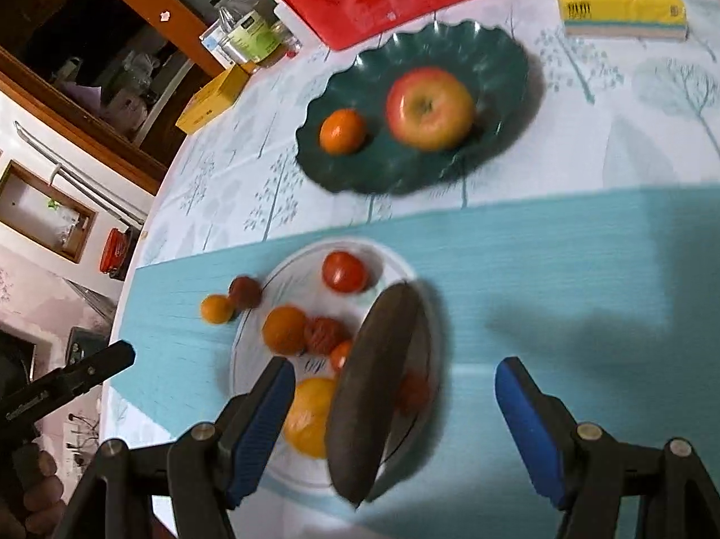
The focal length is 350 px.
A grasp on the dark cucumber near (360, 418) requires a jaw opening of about 3 cm.
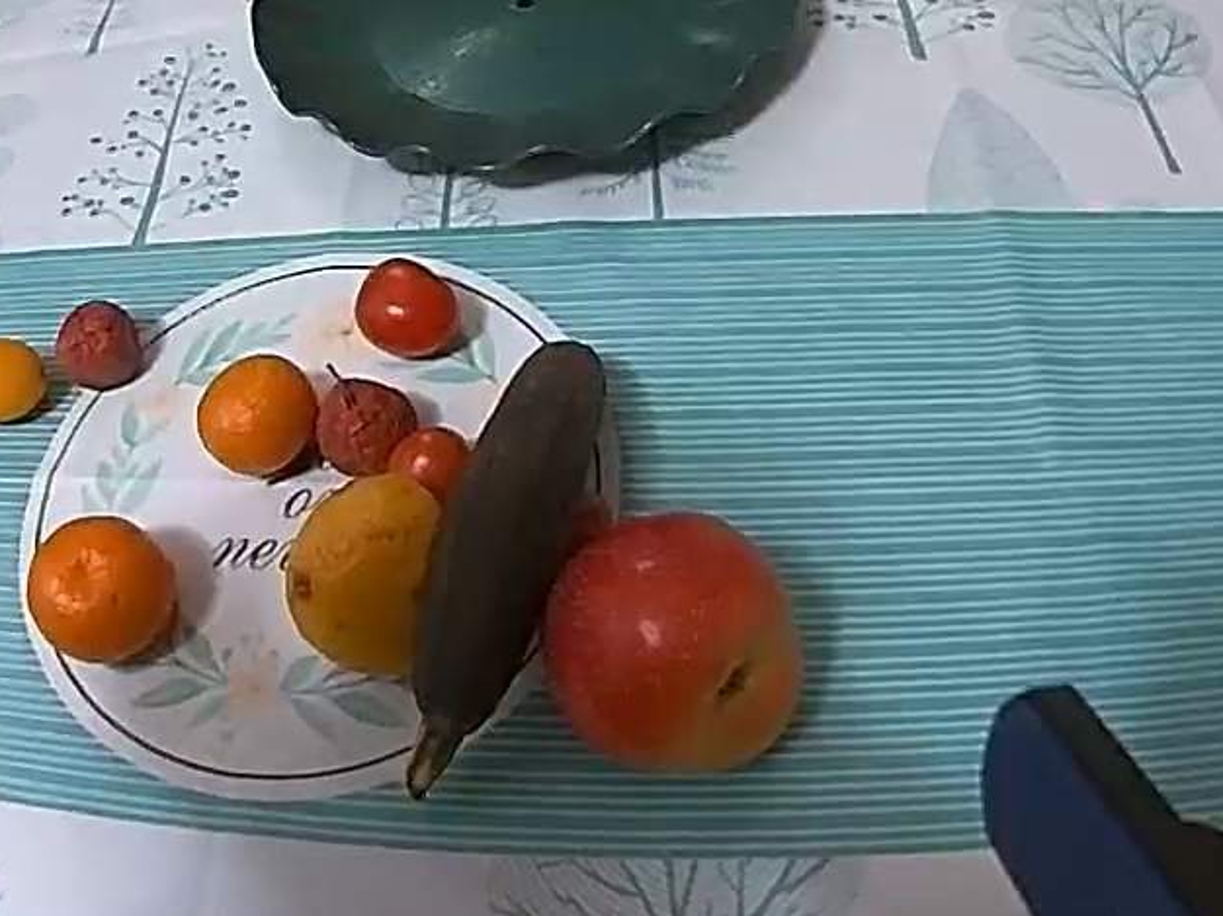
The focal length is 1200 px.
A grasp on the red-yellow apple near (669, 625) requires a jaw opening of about 6 cm.
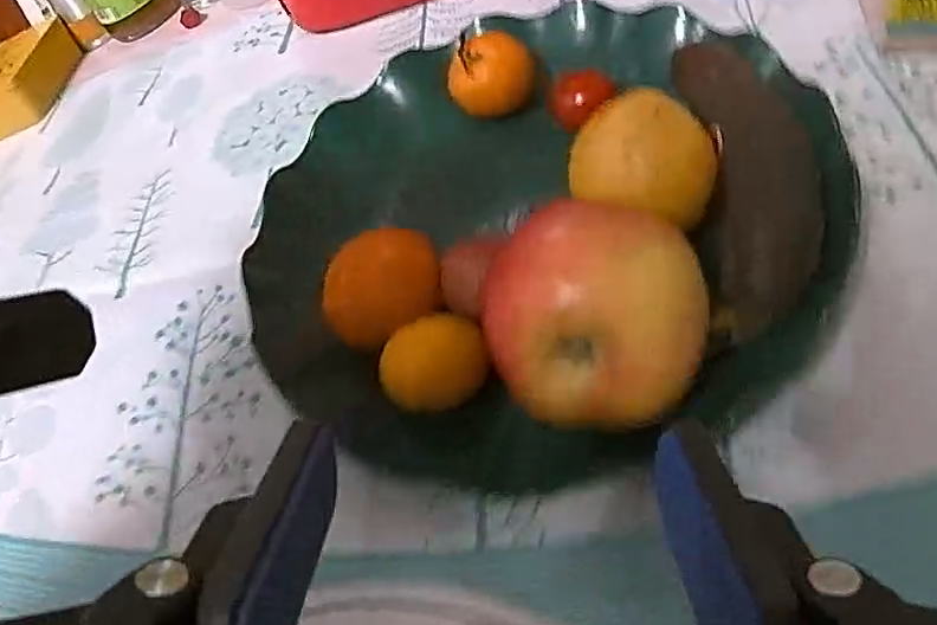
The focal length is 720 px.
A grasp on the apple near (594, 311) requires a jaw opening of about 6 cm.
